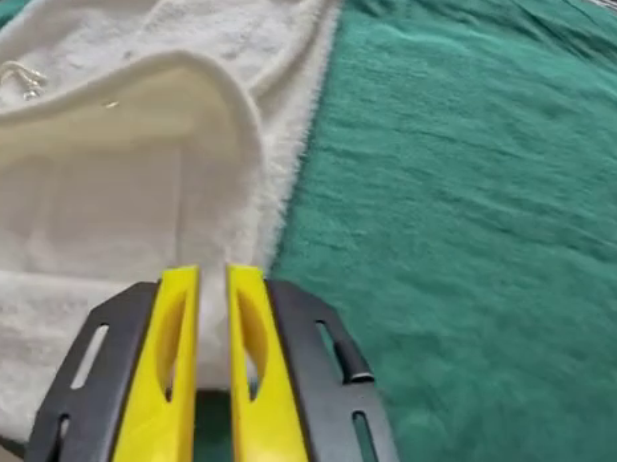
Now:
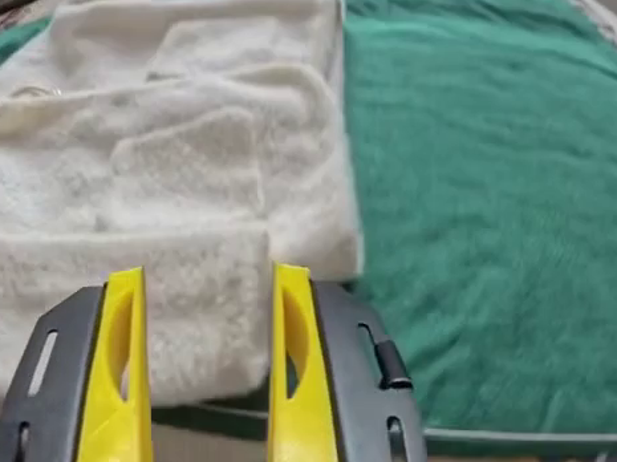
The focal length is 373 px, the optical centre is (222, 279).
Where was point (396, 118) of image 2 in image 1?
[369, 178]
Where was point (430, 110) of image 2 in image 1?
[419, 170]
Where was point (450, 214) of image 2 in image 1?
[397, 327]
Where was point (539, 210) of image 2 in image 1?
[519, 335]
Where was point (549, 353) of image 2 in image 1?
out of view
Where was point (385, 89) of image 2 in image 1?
[369, 131]
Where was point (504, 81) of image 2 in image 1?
[532, 133]
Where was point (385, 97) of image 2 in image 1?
[365, 144]
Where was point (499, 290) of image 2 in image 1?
[425, 436]
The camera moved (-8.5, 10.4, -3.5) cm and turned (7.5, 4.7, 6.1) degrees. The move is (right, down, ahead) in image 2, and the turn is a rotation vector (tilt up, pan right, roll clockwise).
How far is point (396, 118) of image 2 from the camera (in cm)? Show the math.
Match in image 1: (369, 178)
Lens distortion: too large to triangulate
Estimated depth ≈ 32.1 cm
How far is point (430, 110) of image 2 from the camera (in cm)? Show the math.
Match in image 1: (419, 170)
Lens distortion: too large to triangulate
Estimated depth ≈ 31.7 cm
